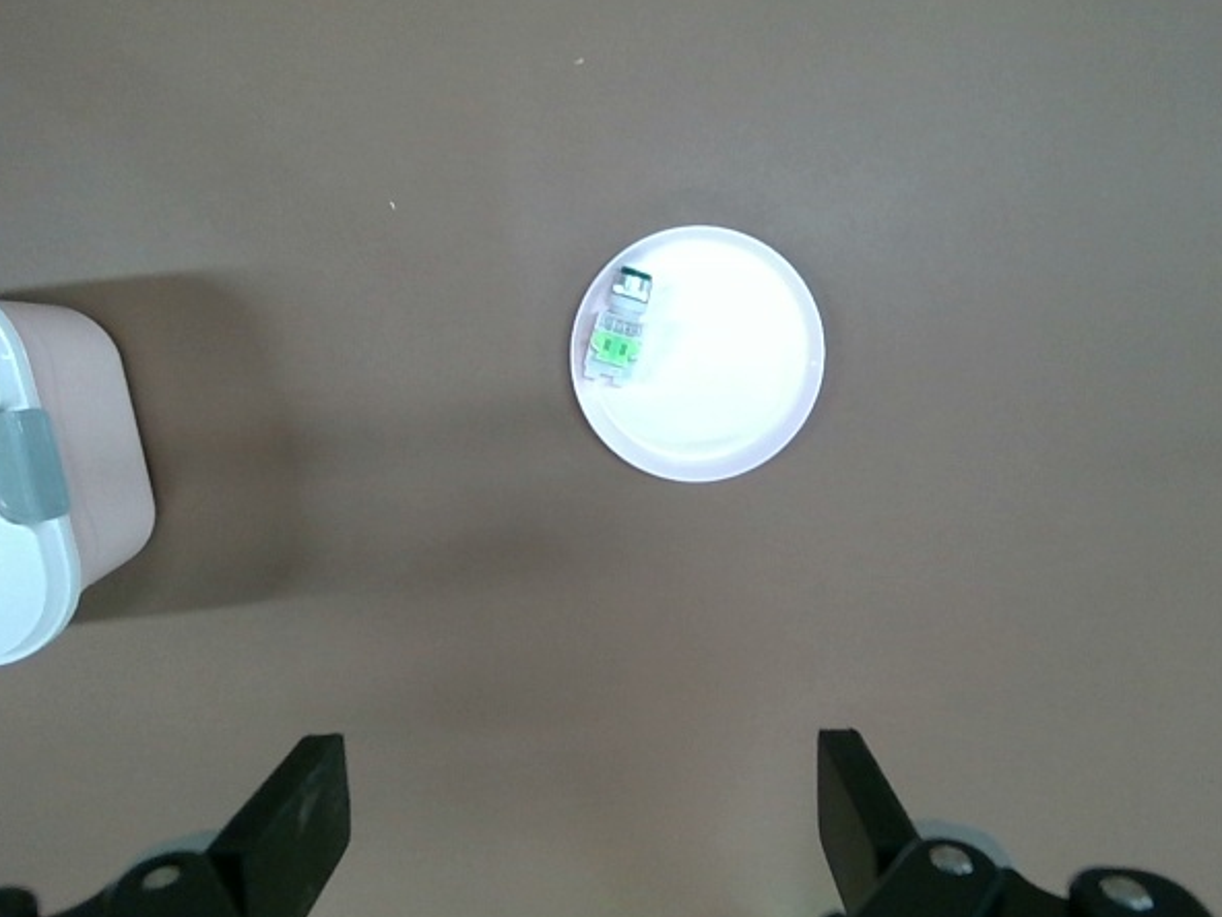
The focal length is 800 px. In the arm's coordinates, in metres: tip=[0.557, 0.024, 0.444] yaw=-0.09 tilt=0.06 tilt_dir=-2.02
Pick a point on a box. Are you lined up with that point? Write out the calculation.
Box: at (23, 494)
Going straight down, the gripper lands at: (628, 432)
Offset right in the image ≈ -0.343 m
Offset up in the image ≈ -0.011 m
Image right, in the arm's axes = (cos(yaw), sin(yaw)) = (cos(-0.09), sin(-0.09)) = (0.996, -0.090)
Image up, in the arm's axes = (-sin(yaw), cos(yaw)) = (0.090, 0.996)
Move = offset right × image right + offset up × image up = -0.343 × (0.996, -0.090) + (-0.011) × (0.090, 0.996) = (-0.343, 0.020) m
New position = tip + move = (0.557, 0.024) + (-0.343, 0.020) = (0.214, 0.044) m
Length of the move = √((-0.343)² + 0.020²) = 0.344 m
Lined up (within 0.02 m)? 0.344 ≥ 0.02, so no
